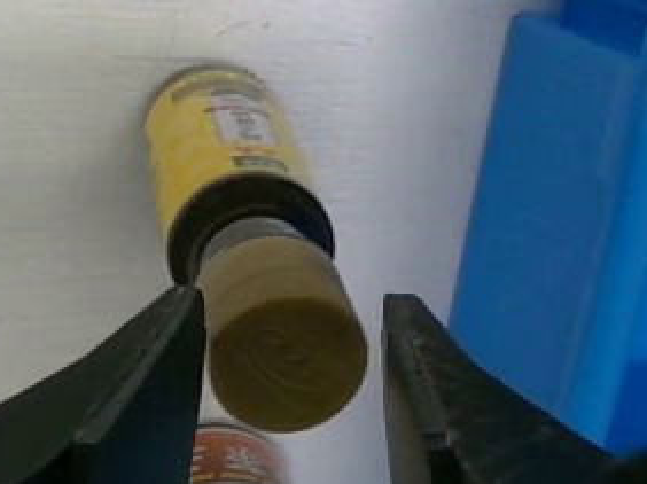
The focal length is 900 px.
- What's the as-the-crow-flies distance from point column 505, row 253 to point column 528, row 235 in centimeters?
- 2.1 centimetres
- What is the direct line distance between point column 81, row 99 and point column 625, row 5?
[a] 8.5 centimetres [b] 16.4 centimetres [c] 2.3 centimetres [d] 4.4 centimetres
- [b]
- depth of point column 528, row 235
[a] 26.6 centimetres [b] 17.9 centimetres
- [a]
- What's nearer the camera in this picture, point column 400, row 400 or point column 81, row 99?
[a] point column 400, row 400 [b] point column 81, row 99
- [a]
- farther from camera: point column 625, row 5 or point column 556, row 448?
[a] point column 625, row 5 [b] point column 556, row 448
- [a]
